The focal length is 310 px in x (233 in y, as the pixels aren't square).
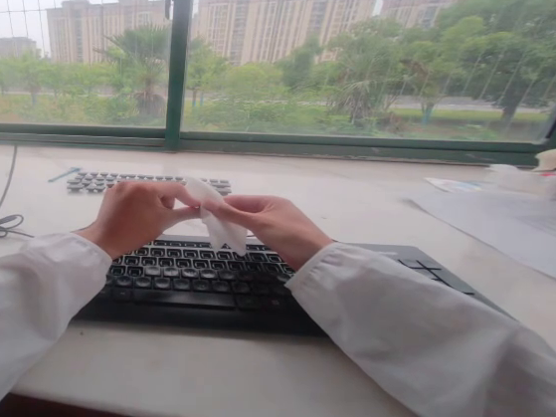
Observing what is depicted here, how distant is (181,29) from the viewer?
63.0 centimetres

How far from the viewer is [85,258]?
242mm

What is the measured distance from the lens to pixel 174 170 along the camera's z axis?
0.69 metres

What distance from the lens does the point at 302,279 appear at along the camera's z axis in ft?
1.03

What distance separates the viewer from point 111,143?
0.81 meters

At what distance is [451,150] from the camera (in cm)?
109.2

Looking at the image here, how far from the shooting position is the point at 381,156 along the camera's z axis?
3.384ft

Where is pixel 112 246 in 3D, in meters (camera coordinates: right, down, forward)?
(-0.145, 0.053, 0.272)

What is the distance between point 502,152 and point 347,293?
1.00 metres

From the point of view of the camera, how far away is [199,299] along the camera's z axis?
314mm

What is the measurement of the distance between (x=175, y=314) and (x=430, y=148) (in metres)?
0.98

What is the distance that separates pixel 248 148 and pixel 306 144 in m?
0.16

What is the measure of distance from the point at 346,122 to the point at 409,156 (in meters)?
6.38

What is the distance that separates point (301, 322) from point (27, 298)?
9.20 inches

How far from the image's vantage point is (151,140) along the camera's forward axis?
0.82 m

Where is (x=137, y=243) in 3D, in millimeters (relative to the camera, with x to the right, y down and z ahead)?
(-127, 50, 290)

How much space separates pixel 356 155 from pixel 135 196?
82.2cm

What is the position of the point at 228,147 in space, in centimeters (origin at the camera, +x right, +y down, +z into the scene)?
(-11.9, -21.7, 88.4)
